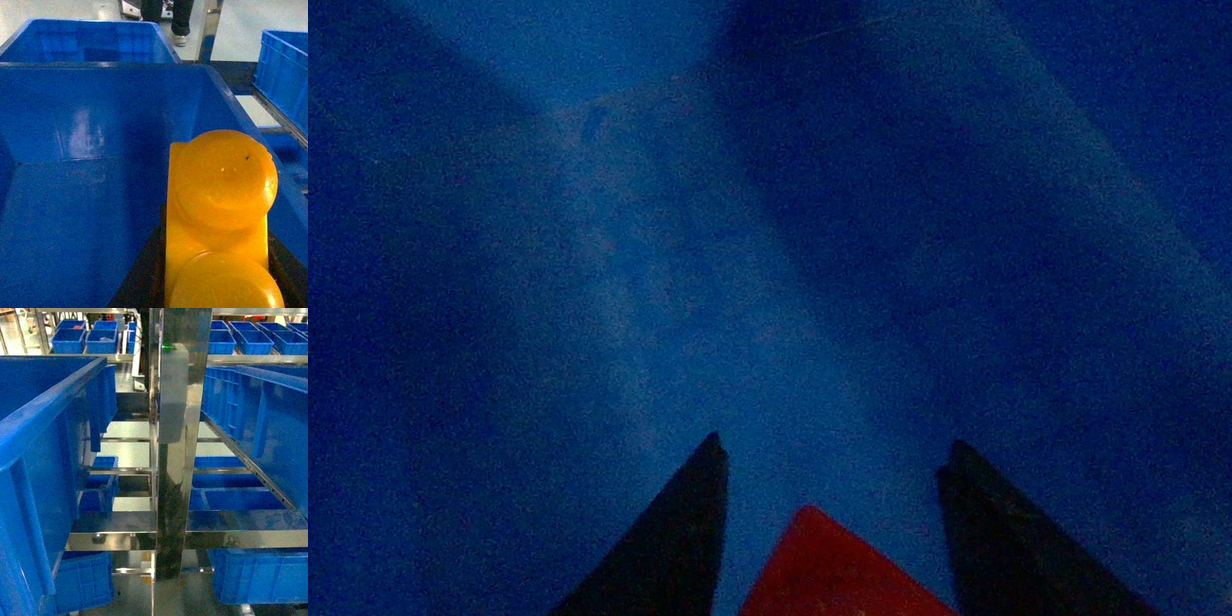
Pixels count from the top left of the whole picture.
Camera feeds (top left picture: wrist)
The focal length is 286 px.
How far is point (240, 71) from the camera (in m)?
0.894
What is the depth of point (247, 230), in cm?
7.8
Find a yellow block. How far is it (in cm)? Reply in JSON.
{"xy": [223, 188], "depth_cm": 6.8}
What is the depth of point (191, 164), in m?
0.072
